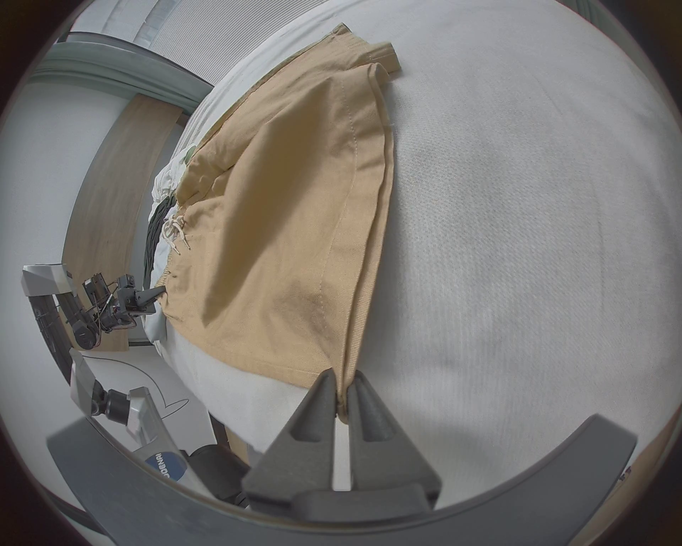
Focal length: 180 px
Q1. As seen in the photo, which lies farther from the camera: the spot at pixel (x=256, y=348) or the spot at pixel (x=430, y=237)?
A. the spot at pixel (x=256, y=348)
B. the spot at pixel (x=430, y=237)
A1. A

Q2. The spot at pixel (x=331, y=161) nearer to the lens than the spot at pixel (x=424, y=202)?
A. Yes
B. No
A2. B

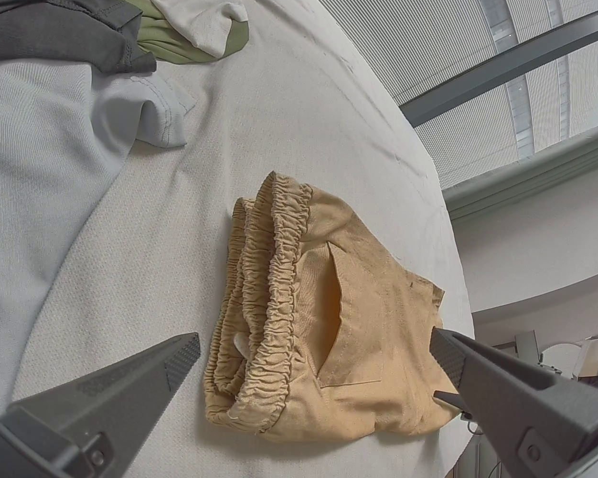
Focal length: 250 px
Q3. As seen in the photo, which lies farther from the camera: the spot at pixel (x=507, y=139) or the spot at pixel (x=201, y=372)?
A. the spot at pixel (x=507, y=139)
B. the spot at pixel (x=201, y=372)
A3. A

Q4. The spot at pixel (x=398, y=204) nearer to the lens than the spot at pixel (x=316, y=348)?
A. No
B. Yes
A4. A

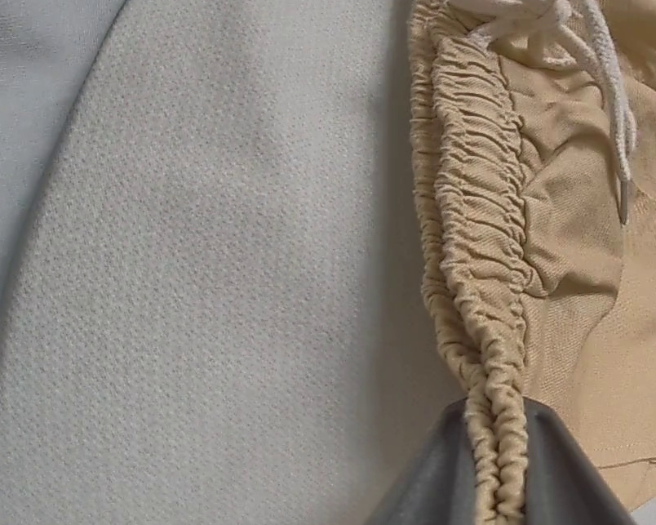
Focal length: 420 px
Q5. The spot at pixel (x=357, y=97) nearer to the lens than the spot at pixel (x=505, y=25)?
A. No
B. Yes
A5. A

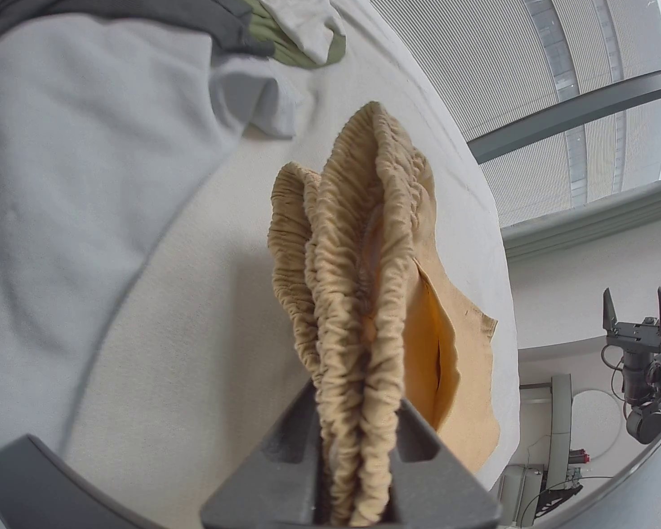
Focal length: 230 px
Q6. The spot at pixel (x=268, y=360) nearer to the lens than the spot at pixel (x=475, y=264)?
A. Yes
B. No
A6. A

